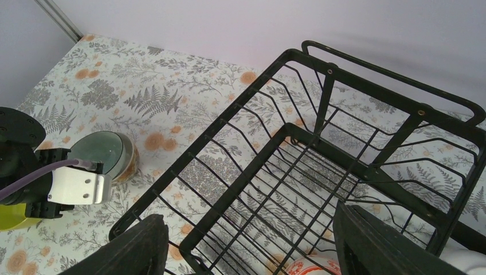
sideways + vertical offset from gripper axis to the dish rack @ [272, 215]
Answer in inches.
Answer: right: 1.6 in, then down: 9.3 in
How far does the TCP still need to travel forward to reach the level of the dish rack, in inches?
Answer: ~10.5 in
